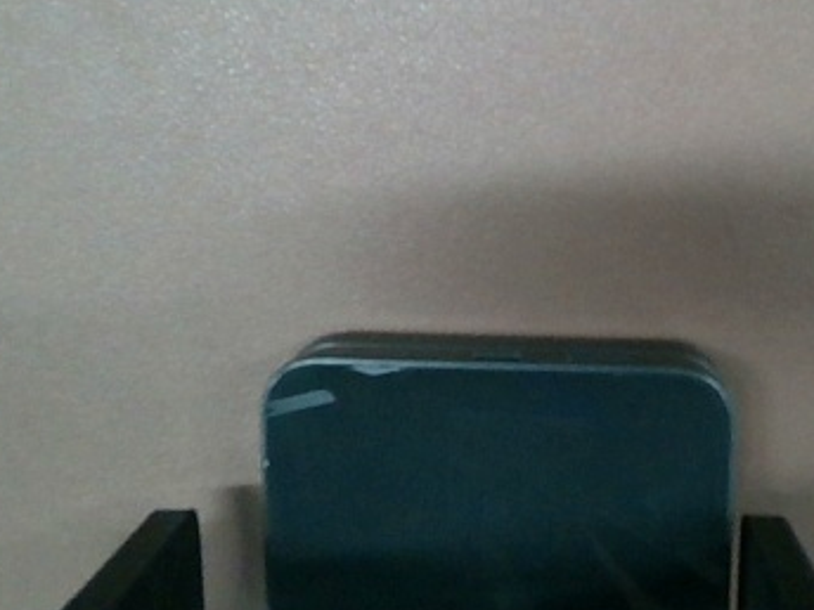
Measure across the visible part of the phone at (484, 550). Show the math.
Real size ≈ 7.1 cm
Opposite edges: (268, 550), (729, 550)
Size in the image = 729 - 268 = 461 px
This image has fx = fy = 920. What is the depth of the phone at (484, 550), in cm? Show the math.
Depth = focal length × real size / size in the image = 920 × 7.1 / 461 = 14.2 cm
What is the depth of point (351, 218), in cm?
15.2
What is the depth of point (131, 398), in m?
0.156
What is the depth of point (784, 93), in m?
0.146
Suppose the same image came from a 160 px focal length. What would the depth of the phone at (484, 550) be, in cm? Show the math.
Depth = focal length × real size / size in the image = 160 × 7.1 / 461 = 2.5 cm
